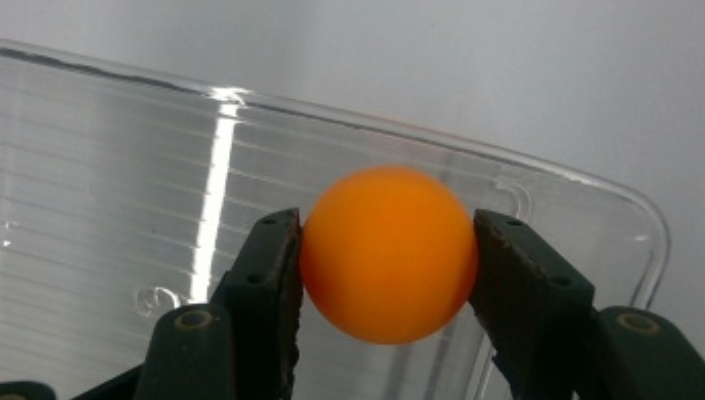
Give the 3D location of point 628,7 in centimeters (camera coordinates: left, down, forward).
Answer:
(-9.1, -6.4, 14.9)

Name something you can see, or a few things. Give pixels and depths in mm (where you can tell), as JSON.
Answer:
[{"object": "orange ball", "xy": [388, 253], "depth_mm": 78}, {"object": "clear plastic box", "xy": [68, 177]}]

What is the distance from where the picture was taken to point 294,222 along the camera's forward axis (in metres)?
0.094

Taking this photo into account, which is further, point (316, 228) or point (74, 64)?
point (74, 64)

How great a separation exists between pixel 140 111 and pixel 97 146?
0.022 meters

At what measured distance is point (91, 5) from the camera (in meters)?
0.164

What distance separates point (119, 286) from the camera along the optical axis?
176mm

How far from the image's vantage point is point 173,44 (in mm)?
164

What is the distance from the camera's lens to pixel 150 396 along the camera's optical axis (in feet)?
0.162

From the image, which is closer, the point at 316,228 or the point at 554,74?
the point at 316,228

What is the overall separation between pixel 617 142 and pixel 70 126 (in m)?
0.201

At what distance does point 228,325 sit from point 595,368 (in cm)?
5.3

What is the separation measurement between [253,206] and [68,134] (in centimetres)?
7.7

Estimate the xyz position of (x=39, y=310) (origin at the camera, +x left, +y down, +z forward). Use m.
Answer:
(0.131, 0.046, 0.181)

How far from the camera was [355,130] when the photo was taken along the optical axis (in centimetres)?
16.2

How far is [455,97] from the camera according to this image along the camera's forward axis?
0.158 meters

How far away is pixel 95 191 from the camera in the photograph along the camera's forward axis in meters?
0.172
